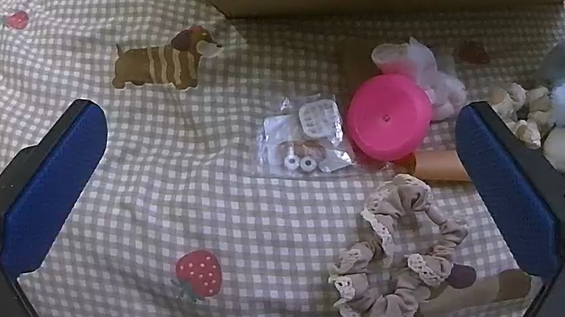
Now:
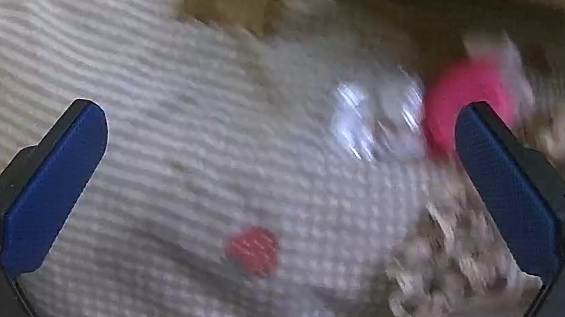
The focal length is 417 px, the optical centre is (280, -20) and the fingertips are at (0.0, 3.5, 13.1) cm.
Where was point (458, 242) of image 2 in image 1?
[408, 243]
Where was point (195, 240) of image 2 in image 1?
[148, 268]
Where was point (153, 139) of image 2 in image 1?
[104, 187]
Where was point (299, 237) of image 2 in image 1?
[238, 255]
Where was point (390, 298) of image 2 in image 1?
[337, 303]
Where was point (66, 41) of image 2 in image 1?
[29, 118]
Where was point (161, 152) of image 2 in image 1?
[110, 196]
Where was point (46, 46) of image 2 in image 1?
[13, 125]
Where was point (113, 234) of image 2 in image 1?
[81, 272]
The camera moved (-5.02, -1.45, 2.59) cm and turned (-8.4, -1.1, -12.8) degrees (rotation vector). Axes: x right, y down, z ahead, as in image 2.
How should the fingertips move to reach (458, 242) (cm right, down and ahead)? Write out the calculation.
Match in image 1: (408, 243)
Lens distortion: too large to triangulate
Depth by eye ≈ 16.5 cm
Right of the camera ≈ 8.9 cm
Down from the camera ≈ 13.2 cm
From the fingertips = (right, down, depth) − fingertips = (8.9, 13.2, 16.5) − (0.0, 3.5, 13.1) = (8.9, 9.7, 3.4) cm
Between the fingers? no
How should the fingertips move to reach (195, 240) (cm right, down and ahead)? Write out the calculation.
Match in image 1: (148, 268)
Lens distortion: too large to triangulate
Depth by eye ≈ 15.0 cm
Right of the camera ≈ -3.6 cm
Down from the camera ≈ 11.1 cm
From the fingertips = (right, down, depth) − fingertips = (-3.6, 11.1, 15.0) − (0.0, 3.5, 13.1) = (-3.6, 7.6, 1.9) cm
Between the fingers? no
